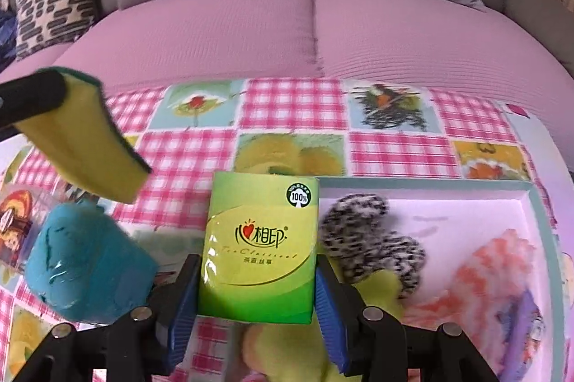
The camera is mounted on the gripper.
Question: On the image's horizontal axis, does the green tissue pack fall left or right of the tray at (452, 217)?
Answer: left

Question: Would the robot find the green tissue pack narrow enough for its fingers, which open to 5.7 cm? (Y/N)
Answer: Y

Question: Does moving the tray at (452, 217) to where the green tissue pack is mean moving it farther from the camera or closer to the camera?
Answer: closer

